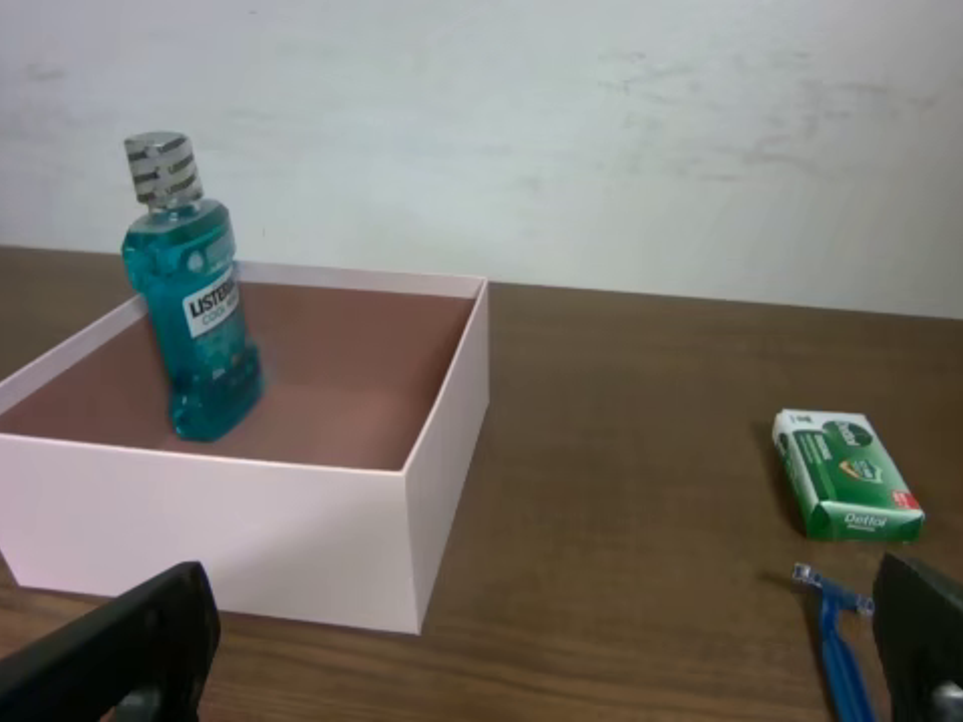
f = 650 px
To get the green packet over to the square white-walled cardboard container seen at x=317, y=540, would it have to go right or left in the image?
left
On which side of the teal mouthwash bottle do the gripper's jaws appear in the photo, left or right?
right
Which direction in the image, down or up, should the teal mouthwash bottle be moved toward the green packet?
down
To reach the teal mouthwash bottle in this image, which way should the square white-walled cardboard container seen at x=317, y=540 go vertically?
up
